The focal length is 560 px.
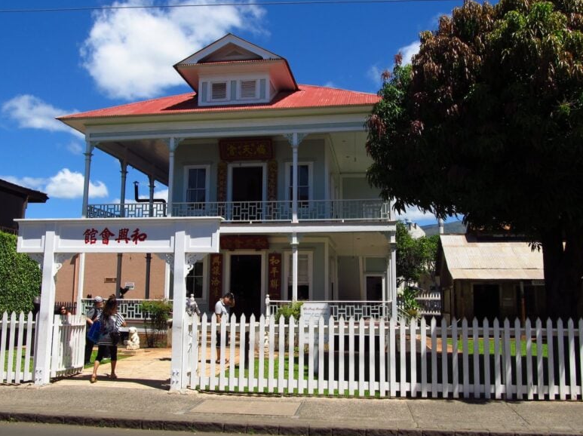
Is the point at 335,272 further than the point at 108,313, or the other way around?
the point at 335,272

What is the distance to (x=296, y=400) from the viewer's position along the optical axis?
8.40 meters

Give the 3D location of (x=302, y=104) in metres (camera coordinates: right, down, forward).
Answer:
(0.37, -3.77, 18.72)

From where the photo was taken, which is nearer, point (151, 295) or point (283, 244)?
point (283, 244)

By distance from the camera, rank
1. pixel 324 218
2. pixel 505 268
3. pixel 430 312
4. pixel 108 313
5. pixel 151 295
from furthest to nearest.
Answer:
pixel 430 312 > pixel 151 295 > pixel 505 268 > pixel 324 218 > pixel 108 313

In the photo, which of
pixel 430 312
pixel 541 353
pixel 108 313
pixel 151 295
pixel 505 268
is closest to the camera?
pixel 541 353

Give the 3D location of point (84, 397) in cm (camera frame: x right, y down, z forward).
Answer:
(-315, 273, 852)

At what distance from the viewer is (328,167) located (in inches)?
798

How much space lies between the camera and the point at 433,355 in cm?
851

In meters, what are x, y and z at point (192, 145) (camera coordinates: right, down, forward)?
(-3.67, -2.67, 20.90)

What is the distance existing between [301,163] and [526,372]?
12071 mm

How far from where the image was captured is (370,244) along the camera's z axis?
2186 cm

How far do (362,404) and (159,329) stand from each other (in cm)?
1035

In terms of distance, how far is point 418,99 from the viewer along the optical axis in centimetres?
947

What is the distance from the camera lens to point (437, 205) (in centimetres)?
1010

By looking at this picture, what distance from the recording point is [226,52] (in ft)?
65.8

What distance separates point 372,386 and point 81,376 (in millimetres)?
5612

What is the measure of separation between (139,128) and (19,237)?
9714mm

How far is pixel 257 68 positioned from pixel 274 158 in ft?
10.4

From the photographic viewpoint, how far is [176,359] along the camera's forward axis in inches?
354

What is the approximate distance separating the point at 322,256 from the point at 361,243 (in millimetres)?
2628

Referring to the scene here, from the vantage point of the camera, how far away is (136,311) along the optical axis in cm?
1811

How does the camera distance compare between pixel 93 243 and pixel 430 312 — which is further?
pixel 430 312
